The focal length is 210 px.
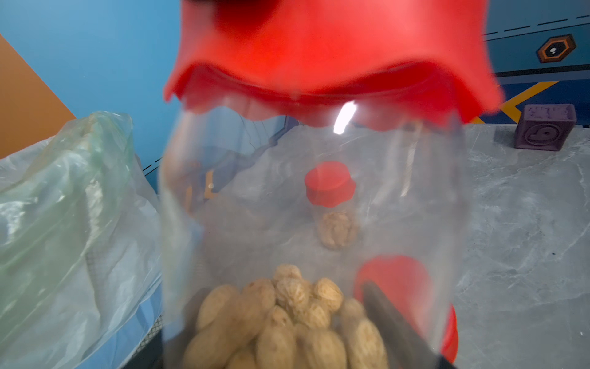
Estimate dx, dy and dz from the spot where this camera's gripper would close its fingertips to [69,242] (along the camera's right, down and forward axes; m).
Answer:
(-0.118, -0.019, 0.016)

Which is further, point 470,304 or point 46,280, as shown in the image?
point 470,304

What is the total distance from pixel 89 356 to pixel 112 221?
0.242ft

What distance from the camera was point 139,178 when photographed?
0.572ft

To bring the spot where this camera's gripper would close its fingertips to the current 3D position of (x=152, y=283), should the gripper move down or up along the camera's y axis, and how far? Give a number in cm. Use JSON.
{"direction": "down", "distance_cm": 2.5}

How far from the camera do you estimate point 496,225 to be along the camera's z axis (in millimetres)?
300

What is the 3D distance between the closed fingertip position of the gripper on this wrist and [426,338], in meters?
0.22

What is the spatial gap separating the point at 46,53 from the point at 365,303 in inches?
21.82

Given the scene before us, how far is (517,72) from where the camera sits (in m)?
0.44

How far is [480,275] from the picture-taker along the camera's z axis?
0.858ft

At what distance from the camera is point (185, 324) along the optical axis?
0.235 ft

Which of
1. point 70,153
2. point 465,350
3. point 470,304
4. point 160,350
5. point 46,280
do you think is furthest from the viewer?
point 470,304

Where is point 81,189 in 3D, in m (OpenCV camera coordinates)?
(-0.121, 0.005, 0.121)

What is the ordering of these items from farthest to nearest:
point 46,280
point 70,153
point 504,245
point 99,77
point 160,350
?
1. point 99,77
2. point 504,245
3. point 70,153
4. point 46,280
5. point 160,350

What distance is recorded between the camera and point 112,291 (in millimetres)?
139

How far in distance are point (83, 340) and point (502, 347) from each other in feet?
1.18

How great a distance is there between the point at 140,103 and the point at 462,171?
2.167ft

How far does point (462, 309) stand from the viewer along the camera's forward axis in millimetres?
243

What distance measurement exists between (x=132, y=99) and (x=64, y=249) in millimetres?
433

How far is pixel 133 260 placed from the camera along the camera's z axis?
0.16 meters

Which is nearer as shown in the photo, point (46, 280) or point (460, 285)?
point (46, 280)

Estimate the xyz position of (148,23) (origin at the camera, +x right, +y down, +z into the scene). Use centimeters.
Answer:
(-29.4, -30.9, 43.2)

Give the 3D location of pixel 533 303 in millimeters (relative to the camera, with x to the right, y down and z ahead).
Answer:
(272, 127, 229)

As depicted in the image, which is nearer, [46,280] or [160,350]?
[160,350]

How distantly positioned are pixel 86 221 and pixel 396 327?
16.5 centimetres

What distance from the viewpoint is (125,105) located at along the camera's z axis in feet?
1.40

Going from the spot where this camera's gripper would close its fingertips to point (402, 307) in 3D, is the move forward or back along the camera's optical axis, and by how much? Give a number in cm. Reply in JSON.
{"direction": "forward", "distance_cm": 8.3}
